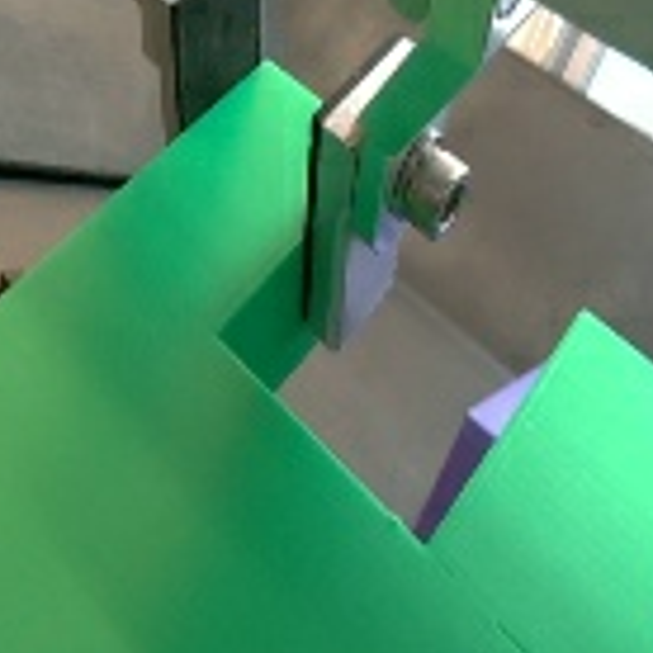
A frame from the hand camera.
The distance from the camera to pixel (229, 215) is 12.9 centimeters.
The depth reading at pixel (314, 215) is 12.4 centimeters.
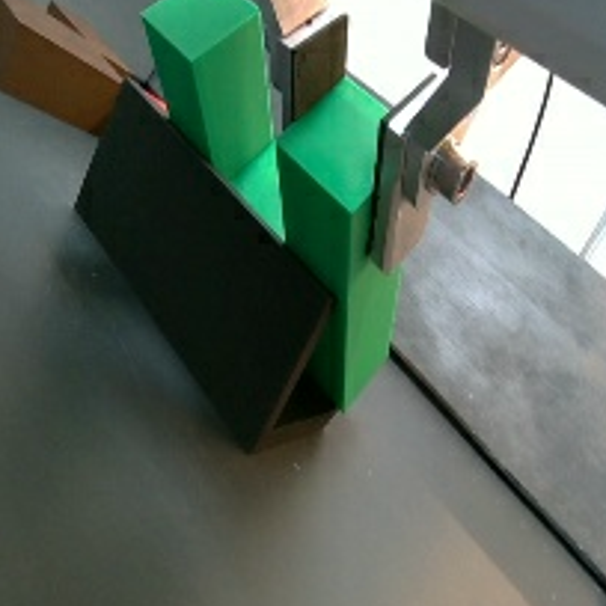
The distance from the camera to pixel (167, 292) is 17.6 centimeters.
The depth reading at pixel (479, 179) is 46.8 centimeters.
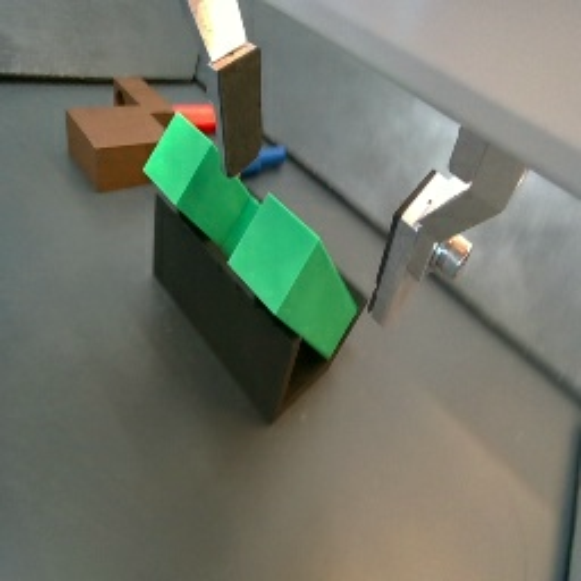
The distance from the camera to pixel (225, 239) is 21.4 centimeters.
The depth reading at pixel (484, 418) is 24.9 centimeters.
